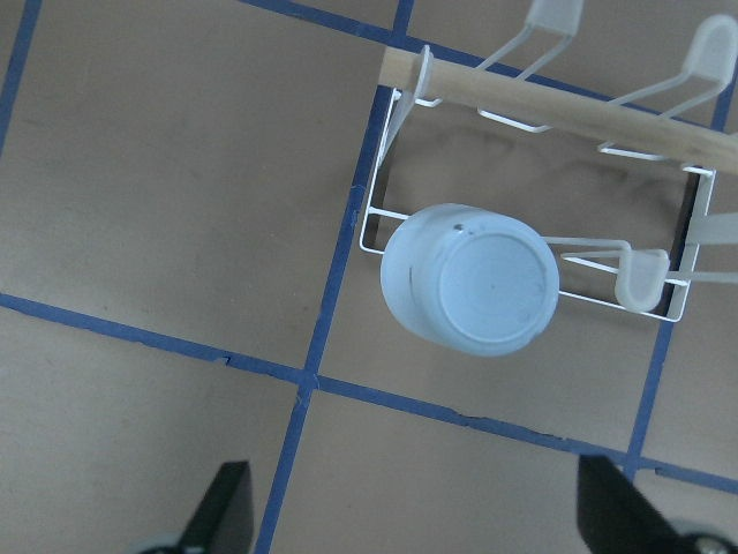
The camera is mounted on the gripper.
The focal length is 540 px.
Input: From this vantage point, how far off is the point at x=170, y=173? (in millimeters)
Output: 355 mm, roughly.
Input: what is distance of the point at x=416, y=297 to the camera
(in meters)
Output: 0.22 m, roughly.
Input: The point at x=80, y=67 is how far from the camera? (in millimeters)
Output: I'd estimate 347 mm.
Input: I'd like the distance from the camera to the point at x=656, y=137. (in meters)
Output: The camera is 0.20 m from the point at x=656, y=137.
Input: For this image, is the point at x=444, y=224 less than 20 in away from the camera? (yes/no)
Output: yes
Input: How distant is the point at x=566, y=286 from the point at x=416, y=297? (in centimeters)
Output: Around 19 cm.
